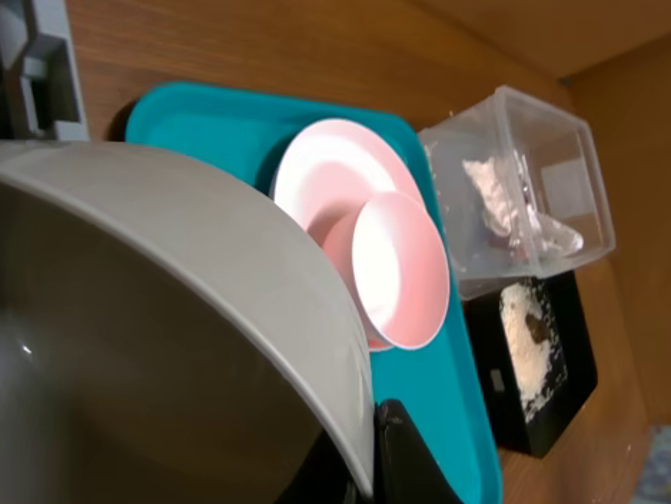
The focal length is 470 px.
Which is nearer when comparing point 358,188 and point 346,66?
point 358,188

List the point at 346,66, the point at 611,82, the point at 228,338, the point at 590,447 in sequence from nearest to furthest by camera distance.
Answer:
the point at 228,338
the point at 346,66
the point at 590,447
the point at 611,82

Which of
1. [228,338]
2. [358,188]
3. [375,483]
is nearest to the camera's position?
[375,483]

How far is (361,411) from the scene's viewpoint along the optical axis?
0.074 meters

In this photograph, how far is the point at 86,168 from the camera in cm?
7.0

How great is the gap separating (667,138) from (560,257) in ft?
1.803

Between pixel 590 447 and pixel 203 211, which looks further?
pixel 590 447

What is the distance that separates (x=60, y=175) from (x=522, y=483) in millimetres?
592

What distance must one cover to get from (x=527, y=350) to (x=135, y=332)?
558mm

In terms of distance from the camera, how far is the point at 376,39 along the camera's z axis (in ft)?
1.594

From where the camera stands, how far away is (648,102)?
88.4 cm

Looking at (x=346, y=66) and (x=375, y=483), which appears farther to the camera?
(x=346, y=66)

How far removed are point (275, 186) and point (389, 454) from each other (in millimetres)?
261

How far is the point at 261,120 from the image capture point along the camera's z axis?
34.5 cm

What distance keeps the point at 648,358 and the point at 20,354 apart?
114.4 cm

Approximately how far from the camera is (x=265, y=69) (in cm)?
36.5

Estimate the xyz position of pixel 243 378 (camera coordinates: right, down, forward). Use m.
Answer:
(-0.024, 0.034, 0.126)

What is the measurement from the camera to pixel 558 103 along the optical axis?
0.920 metres

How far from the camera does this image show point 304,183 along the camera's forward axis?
34.8cm

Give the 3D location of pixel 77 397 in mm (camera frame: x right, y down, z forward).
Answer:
(-71, 40, 133)

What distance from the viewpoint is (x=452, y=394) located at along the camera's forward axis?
451 mm

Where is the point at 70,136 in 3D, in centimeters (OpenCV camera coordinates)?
(-8.3, -3.6, 15.2)

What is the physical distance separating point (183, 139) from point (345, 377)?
0.850ft
